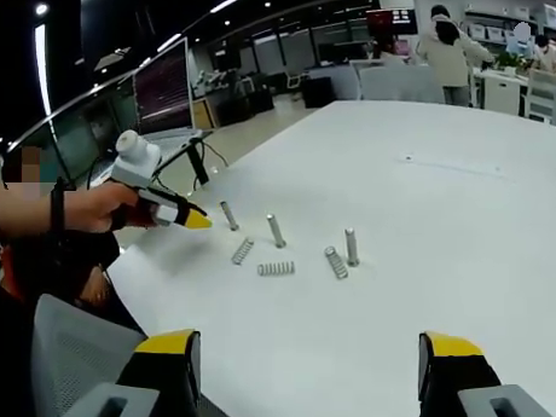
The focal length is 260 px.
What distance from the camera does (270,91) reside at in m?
5.010

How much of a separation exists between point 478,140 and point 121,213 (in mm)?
831

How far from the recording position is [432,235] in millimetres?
323

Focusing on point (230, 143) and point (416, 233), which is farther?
point (230, 143)

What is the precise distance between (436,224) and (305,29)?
575.2 cm

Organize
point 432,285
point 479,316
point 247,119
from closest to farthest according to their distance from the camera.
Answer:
point 479,316
point 432,285
point 247,119

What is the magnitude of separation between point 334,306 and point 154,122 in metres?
0.701

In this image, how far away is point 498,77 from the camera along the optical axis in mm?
1636

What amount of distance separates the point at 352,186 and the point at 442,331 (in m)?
0.331

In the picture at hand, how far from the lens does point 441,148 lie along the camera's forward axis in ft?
1.760

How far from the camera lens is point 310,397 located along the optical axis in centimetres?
19.8

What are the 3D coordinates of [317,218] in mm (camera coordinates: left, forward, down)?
(-67, 431, 16)

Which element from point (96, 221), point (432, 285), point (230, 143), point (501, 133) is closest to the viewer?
point (432, 285)

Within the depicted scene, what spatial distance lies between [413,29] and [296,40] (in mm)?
3118

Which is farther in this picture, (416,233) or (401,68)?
(401,68)

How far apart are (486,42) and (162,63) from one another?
4.658m

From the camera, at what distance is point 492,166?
418 mm

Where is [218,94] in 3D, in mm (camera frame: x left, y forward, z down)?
(1268, 4820, -2342)

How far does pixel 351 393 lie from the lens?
0.189 metres

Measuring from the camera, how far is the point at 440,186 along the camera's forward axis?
0.412m

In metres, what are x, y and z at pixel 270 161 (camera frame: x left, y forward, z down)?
(0.023, 0.702, -0.131)

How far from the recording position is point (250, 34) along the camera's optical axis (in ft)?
15.815

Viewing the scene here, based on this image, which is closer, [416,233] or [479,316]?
[479,316]
